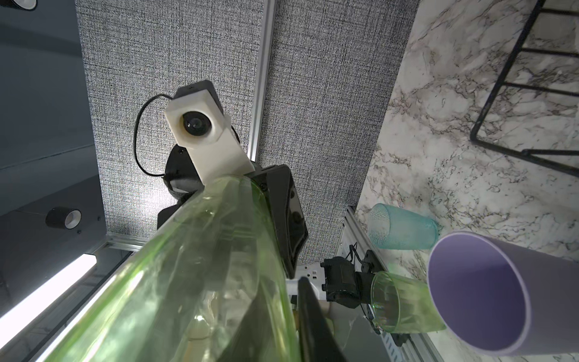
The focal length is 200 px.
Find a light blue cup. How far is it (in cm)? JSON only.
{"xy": [401, 230], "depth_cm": 34.4}
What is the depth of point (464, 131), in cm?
33.9
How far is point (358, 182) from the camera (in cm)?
74.3
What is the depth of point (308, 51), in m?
0.619
